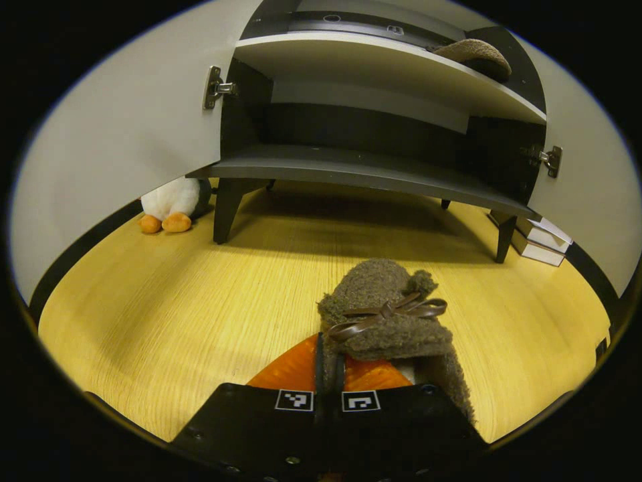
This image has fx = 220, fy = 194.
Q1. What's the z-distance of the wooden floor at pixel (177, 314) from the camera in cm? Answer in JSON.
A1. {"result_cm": 17.2}

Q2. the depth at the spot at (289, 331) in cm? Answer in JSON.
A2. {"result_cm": 17.6}

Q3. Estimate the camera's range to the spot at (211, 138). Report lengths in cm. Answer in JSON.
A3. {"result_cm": 17.4}

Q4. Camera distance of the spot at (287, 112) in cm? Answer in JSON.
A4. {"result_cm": 36.1}

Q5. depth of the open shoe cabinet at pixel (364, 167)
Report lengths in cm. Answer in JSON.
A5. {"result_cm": 23.4}

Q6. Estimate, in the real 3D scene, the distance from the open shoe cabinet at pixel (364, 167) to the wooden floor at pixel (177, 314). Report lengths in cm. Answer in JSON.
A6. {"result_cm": 27.8}

